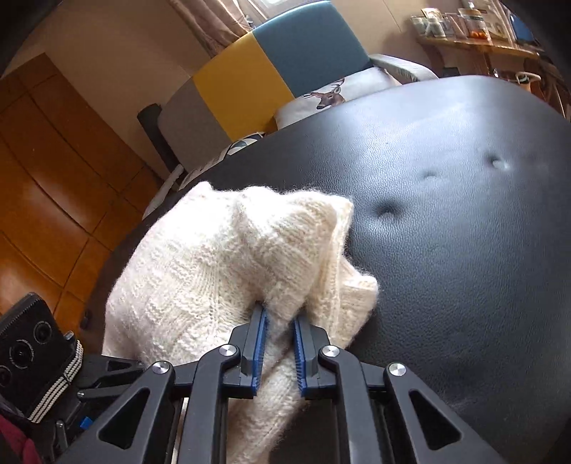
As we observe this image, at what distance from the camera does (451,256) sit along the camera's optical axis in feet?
0.350

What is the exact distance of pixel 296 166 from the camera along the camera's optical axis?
0.283 meters

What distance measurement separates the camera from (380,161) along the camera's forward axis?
196 millimetres

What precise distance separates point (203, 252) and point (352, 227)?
11.4cm

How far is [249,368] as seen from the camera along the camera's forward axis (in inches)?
2.67

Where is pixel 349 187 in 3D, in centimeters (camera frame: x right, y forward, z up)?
(6.7, 19.9, 6.0)

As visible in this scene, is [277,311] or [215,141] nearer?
[277,311]

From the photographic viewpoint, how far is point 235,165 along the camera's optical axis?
0.436 metres

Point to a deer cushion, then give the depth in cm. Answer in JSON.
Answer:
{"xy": [328, 95], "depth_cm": 60.8}

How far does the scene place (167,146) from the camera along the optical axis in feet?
3.682

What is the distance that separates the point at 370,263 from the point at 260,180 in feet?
0.749

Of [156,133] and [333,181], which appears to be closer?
[333,181]

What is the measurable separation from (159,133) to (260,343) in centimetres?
145.0

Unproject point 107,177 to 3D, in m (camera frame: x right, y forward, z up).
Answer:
(-1.212, 1.126, 0.507)

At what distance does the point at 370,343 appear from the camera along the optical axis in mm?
110

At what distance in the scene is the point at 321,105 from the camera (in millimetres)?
620

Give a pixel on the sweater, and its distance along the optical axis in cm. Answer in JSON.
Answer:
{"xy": [213, 268], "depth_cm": 11.5}

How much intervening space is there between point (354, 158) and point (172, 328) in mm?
234
